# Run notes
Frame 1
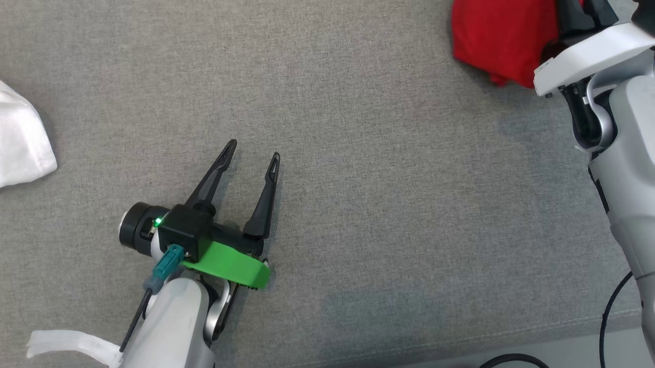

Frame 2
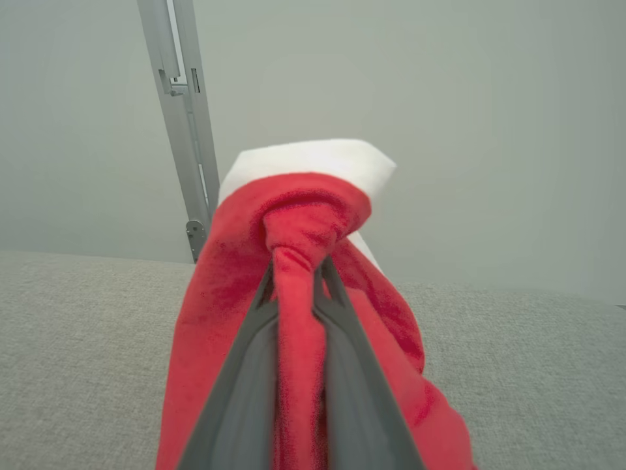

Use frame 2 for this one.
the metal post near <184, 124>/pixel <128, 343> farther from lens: The metal post near <184, 124>
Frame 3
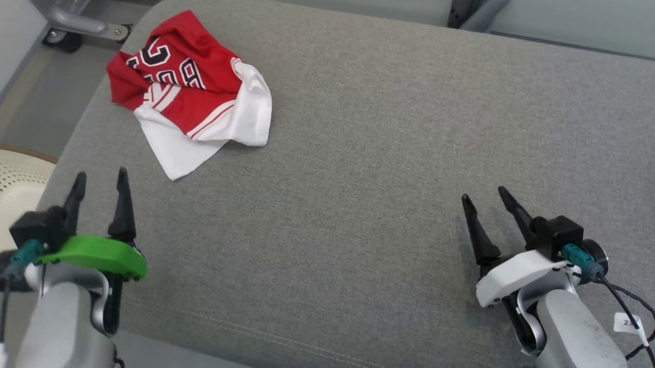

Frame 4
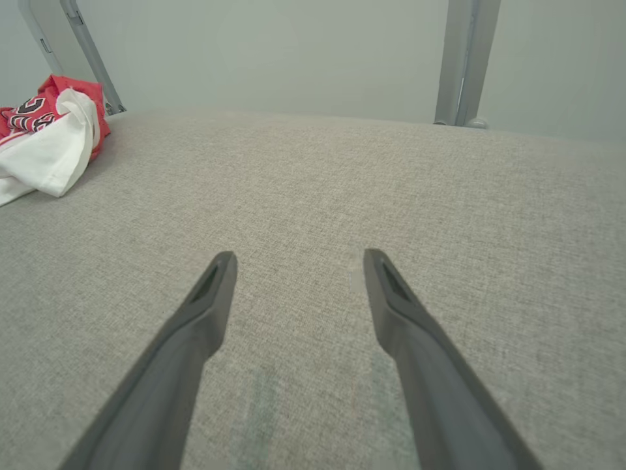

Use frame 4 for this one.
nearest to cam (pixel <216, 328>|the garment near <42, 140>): Pixel <216, 328>
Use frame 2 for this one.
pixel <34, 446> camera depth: 155 mm
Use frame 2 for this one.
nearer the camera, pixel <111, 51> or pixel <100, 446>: Pixel <100, 446>
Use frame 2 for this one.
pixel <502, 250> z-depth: 641 mm
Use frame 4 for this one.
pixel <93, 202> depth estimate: 266 mm
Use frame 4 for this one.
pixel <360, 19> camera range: 574 mm
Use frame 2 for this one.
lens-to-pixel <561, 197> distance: 575 mm
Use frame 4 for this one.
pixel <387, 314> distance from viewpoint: 84 mm
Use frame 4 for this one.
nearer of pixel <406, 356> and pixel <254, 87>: Pixel <406, 356>
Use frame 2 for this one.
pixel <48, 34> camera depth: 444 mm
